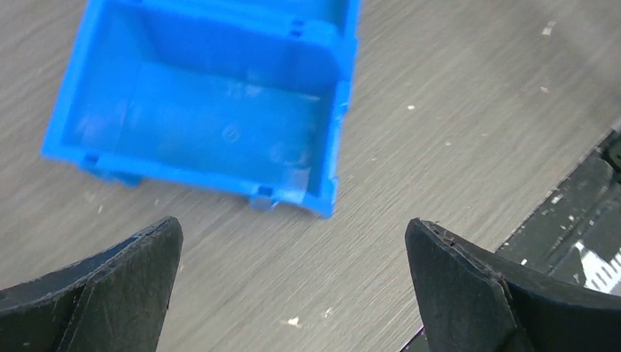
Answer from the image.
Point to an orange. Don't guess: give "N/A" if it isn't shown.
N/A

